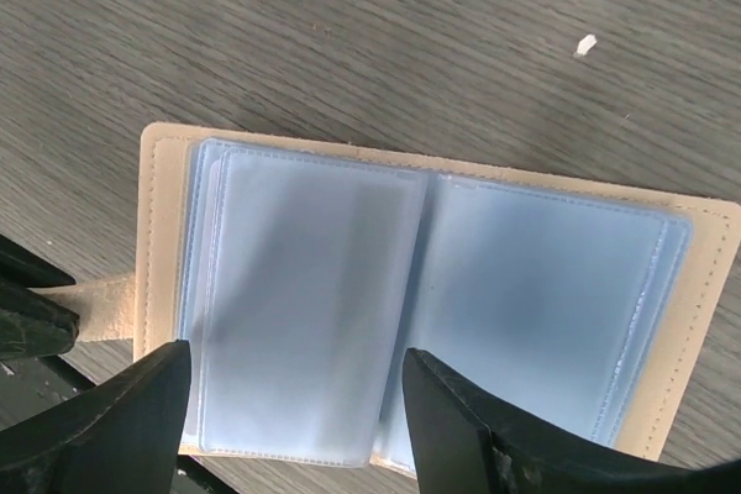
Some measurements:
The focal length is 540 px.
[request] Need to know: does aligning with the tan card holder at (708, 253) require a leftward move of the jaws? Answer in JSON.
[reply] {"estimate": false}
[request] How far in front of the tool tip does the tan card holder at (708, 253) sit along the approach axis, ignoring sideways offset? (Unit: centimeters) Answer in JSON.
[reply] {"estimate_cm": 1.2}
